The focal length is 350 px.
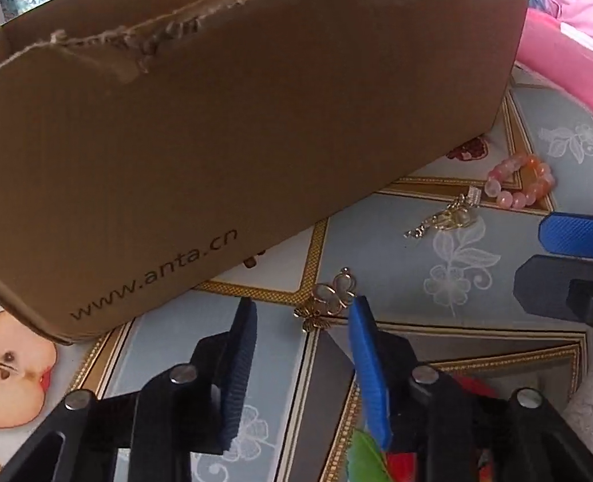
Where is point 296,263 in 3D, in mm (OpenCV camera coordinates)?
(0, 10, 155)

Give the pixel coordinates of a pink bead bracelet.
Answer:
(521, 180)

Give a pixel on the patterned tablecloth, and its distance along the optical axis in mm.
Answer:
(412, 263), 152 mm

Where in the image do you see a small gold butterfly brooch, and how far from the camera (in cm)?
(329,297), 14.4 cm

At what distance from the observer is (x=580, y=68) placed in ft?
0.813

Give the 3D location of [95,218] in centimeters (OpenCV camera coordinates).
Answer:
(-6.1, -0.6, 9.4)

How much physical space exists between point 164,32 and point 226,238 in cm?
8.4

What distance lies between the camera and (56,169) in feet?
0.250

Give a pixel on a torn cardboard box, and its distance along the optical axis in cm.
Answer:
(212, 137), 10.1 cm

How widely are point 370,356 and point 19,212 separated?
0.106 meters

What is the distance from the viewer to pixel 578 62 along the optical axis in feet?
0.830

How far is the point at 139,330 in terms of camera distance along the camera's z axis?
0.446 ft

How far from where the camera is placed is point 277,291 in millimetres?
147

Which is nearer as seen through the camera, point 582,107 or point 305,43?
point 305,43

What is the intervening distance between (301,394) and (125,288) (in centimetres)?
7.6

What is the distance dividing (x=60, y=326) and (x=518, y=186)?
24.8 cm

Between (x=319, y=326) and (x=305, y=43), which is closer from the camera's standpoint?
(x=305, y=43)

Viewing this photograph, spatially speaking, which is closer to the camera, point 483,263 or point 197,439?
point 197,439

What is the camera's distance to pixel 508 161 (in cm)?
18.4

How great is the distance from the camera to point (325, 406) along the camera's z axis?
4.56 inches

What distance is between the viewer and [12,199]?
7.2 centimetres
